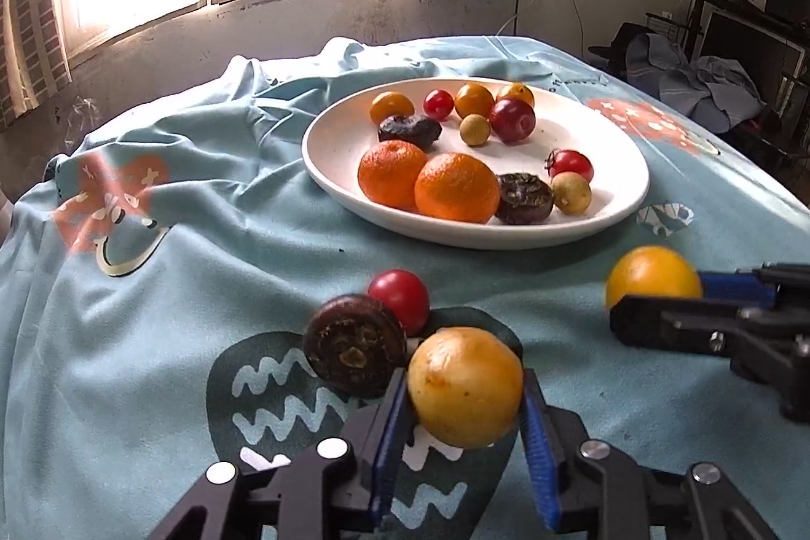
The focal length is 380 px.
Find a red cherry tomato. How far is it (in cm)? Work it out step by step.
Pixel: (399, 293)
Edge pixels: (381, 273), (426, 321)
Apparent size = √((426 - 381)² + (321 - 273)²) = 66 px
Physical size ≈ 2.9 cm
Depth = focal length × physical size / apparent size = 380 × 2.9 / 66 = 16.7 cm
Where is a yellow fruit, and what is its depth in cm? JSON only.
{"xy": [466, 387], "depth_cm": 10.0}
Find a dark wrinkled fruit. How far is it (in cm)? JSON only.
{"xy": [355, 345], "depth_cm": 13.7}
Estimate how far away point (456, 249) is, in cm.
20.4
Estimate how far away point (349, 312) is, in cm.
13.8
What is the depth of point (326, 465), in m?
0.07
